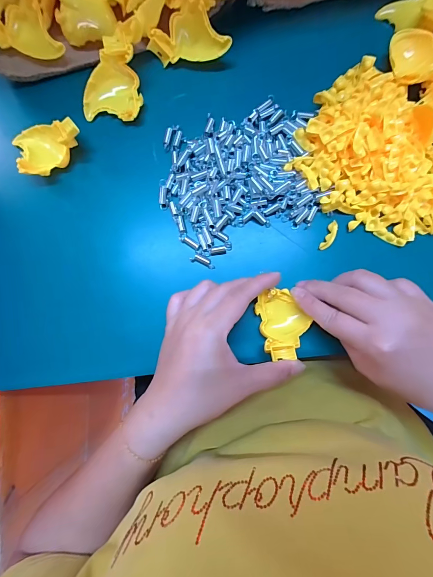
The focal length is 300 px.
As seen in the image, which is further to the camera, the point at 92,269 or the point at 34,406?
the point at 92,269

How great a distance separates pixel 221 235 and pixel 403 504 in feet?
0.783

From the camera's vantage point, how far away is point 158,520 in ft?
0.642

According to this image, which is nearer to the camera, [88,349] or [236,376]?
[236,376]

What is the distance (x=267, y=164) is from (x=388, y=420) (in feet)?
0.882

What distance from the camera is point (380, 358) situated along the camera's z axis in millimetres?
222

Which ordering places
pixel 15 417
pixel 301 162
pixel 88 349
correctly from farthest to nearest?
pixel 88 349
pixel 15 417
pixel 301 162

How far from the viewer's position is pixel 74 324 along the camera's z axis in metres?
0.502

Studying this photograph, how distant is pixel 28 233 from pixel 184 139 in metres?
0.261

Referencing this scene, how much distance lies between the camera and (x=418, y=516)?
0.175 m

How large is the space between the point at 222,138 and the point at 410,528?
1.040ft

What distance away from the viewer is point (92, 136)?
0.308 metres

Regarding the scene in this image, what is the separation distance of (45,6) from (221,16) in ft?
0.551

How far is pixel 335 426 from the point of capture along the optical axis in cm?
26.2

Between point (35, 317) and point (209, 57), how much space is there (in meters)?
0.406

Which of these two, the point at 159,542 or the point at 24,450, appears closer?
the point at 159,542

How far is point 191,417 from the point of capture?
23.1cm

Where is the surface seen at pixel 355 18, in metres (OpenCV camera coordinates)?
(0.143, -0.277, 0.313)

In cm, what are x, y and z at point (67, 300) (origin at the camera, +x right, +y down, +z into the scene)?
(-23.9, 1.9, 48.9)

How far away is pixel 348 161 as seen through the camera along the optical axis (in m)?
0.275

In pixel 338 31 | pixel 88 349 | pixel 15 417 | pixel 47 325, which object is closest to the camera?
pixel 338 31

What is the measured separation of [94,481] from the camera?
10.33 inches

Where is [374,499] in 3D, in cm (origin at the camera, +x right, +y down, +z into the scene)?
(9.6, 12.8, 18.4)
